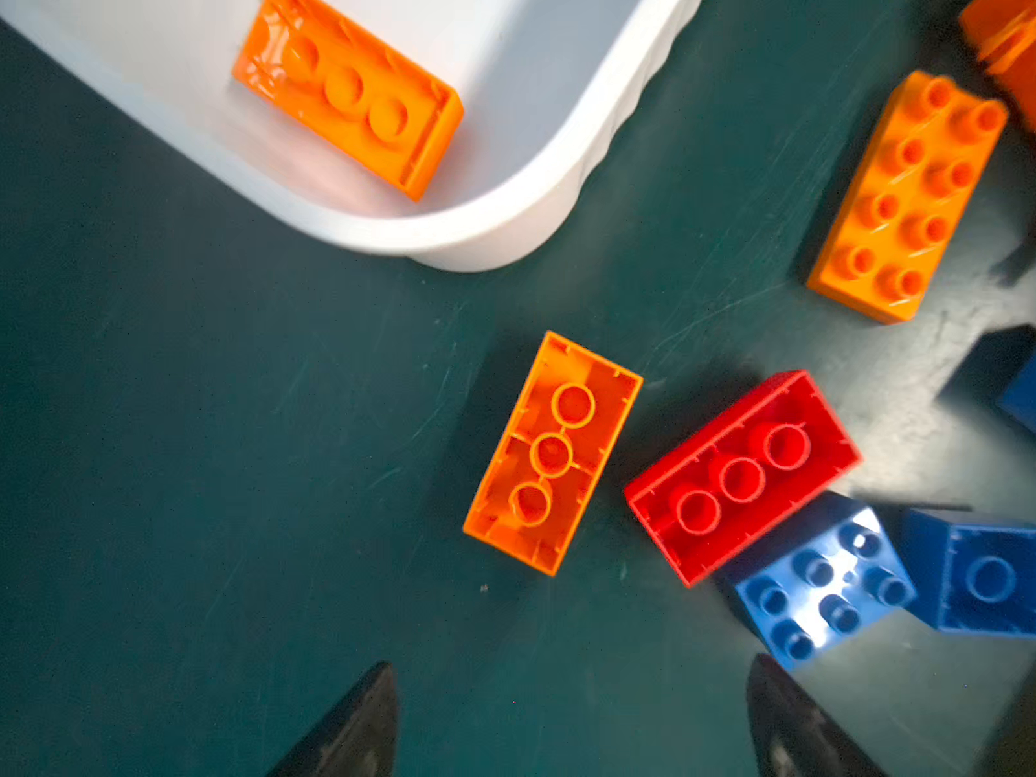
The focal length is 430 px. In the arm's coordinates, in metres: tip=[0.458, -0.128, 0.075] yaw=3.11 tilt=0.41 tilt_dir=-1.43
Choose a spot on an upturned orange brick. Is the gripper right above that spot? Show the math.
Upturned orange brick: at (553, 452)
Going straight down, the gripper lands at: (579, 557)
Offset right in the image: about -0.007 m
Offset up in the image: about 0.039 m
Image right, in the arm's axes = (cos(yaw), sin(yaw)) = (cos(3.11), sin(3.11)) = (-1.000, 0.032)
Image up, in the arm's axes = (-sin(yaw), cos(yaw)) = (-0.032, -1.000)
Move = offset right * image right + offset up * image up = -0.007 * (-1.000, 0.032) + 0.039 * (-0.032, -1.000) = (0.006, -0.039) m
New position = tip + move = (0.458, -0.128) + (0.006, -0.039) = (0.464, -0.167) m
Length of the move = sqrt(0.006^2 + (-0.039)^2) = 0.039 m
Lined up (within 0.02 m)? 0.039 >= 0.02, so no
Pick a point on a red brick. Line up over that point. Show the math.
Red brick: at (741, 474)
Going straight down, the gripper lands at: (579, 557)
Offset right in the image: about 0.053 m
Offset up in the image: about 0.033 m
Image right, in the arm's axes = (cos(yaw), sin(yaw)) = (cos(3.11), sin(3.11)) = (-1.000, 0.032)
Image up, in the arm's axes = (-sin(yaw), cos(yaw)) = (-0.032, -1.000)
Move = offset right * image right + offset up * image up = 0.053 * (-1.000, 0.032) + 0.033 * (-0.032, -1.000) = (-0.054, -0.031) m
New position = tip + move = (0.458, -0.128) + (-0.054, -0.031) = (0.404, -0.159) m
Length of the move = sqrt((-0.054)^2 + (-0.031)^2) = 0.062 m
Lined up already (within 0.02 m)? 0.062 >= 0.02, so no
